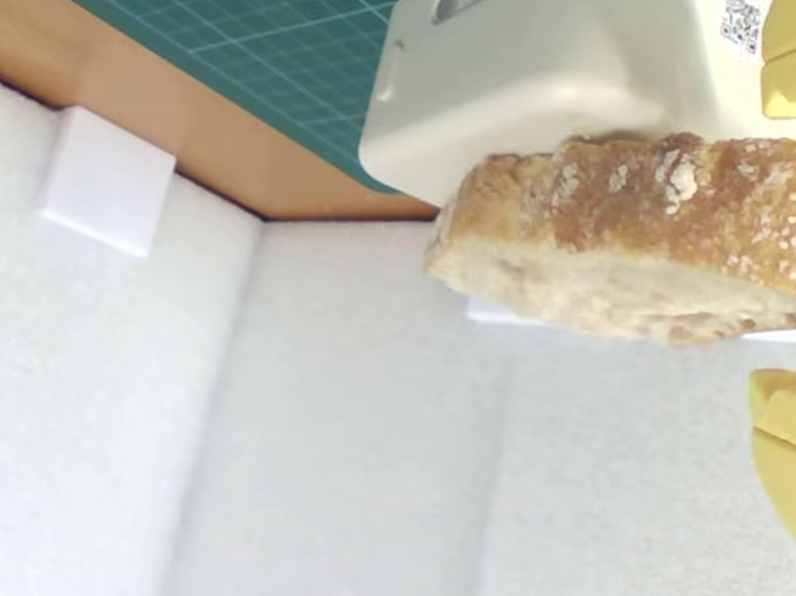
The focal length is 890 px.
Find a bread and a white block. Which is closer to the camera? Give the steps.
Bread: pixel (677, 239), depth ~ 20.5 cm
White block: pixel (111, 170), depth ~ 54.4 cm
Depths: 20.5 < 54.4
Answer: bread
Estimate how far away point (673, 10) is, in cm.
23.4
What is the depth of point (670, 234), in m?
0.206
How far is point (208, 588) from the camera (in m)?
0.554
